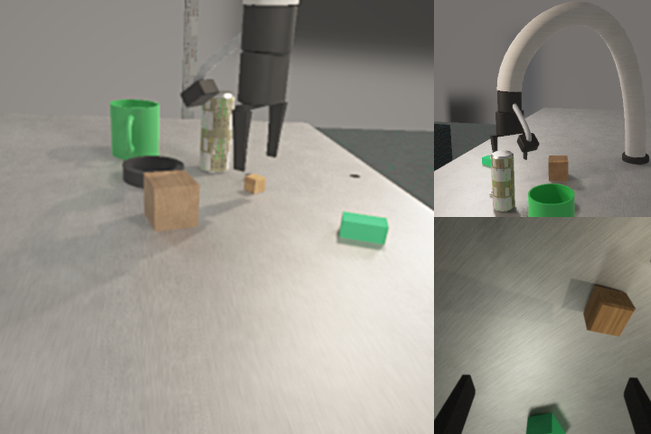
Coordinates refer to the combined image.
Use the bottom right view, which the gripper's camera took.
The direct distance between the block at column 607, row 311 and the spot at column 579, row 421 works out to 18 cm.
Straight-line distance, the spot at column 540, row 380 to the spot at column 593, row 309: 11 cm.
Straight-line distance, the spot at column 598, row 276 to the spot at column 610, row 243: 2 cm.
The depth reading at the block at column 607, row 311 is 13 cm.
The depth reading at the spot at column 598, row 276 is 14 cm.
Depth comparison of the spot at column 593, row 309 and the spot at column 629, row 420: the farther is the spot at column 629, row 420.
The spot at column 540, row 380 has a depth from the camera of 21 cm.
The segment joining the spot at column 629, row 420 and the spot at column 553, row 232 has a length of 24 cm.
